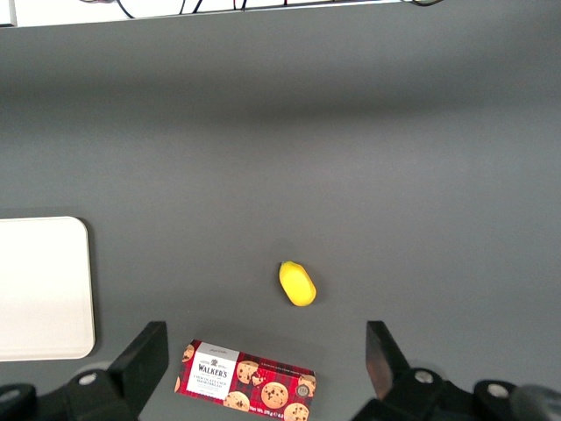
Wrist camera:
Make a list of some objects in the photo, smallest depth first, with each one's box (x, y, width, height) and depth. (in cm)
- red cookie box: [174, 339, 142, 82], 55.9 cm
- yellow toy lemon: [279, 261, 37, 45], 56.2 cm

